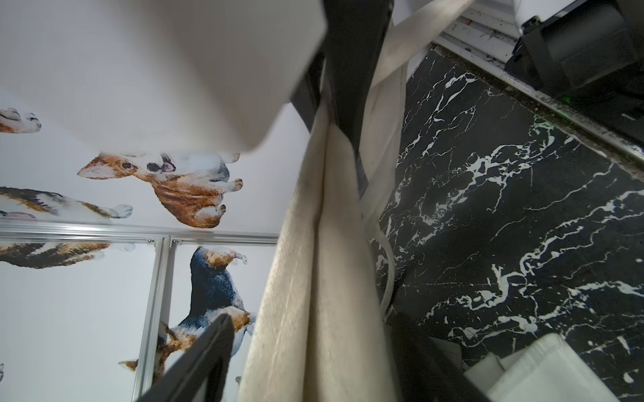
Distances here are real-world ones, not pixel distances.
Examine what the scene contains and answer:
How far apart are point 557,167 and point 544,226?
0.073 meters

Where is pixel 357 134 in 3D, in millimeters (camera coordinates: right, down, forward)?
(19, -25, 99)

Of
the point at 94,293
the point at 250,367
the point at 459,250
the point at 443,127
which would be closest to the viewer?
the point at 250,367

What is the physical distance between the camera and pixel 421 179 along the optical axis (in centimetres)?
43.6

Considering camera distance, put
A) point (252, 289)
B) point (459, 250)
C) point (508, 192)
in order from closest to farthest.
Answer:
1. point (508, 192)
2. point (459, 250)
3. point (252, 289)

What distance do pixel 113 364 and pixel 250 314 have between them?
30.2 centimetres

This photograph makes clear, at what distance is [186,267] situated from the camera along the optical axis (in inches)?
26.17

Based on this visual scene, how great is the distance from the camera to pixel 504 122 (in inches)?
13.39

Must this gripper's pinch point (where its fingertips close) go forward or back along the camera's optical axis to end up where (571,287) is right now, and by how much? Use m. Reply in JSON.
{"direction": "forward", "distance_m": 0.168}

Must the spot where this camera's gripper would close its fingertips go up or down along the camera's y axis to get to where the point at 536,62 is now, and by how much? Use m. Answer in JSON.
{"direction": "up", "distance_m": 0.171}

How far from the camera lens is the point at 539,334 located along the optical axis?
0.279 m

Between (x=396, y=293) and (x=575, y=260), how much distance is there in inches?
10.29

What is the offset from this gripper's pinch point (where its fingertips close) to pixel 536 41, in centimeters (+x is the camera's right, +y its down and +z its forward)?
(20.4, -18.4, 11.2)

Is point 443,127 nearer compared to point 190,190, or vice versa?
point 443,127

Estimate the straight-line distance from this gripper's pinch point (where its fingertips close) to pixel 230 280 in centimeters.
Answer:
68.9

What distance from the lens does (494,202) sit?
0.336 meters

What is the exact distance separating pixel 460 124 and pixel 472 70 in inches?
3.46

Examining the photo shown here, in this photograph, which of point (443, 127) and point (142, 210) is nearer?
point (443, 127)

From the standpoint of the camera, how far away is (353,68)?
0.077 m

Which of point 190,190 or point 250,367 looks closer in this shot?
point 250,367

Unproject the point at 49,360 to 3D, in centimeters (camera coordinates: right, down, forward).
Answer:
(-51.9, 30.0, 43.8)

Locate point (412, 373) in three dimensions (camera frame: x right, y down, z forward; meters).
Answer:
(0.028, 0.047, 0.064)

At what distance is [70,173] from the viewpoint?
0.488 m

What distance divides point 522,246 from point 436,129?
22.6 centimetres

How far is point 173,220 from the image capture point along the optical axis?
2.168ft

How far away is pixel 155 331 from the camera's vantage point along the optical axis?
1.708ft

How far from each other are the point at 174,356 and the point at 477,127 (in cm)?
76.8
